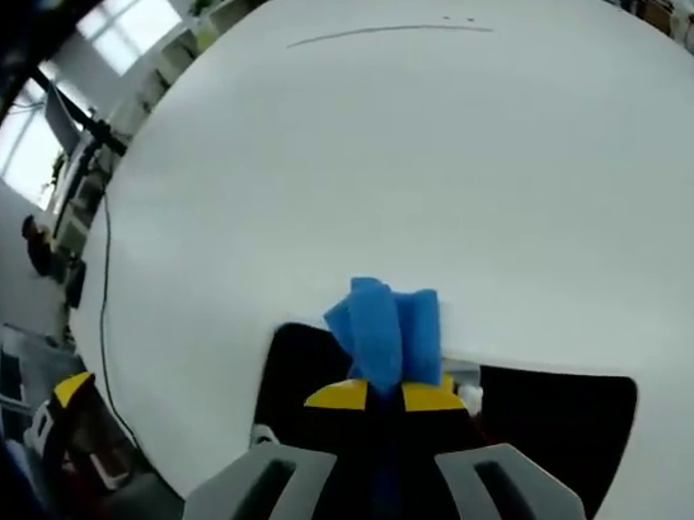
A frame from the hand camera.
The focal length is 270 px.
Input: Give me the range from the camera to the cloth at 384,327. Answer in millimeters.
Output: 107
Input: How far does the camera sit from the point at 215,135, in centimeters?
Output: 29.8
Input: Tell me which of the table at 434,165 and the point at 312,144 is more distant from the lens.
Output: point at 312,144
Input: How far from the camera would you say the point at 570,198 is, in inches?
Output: 5.4
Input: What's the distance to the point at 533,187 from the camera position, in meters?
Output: 0.150
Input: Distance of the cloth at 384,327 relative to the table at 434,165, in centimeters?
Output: 13.0
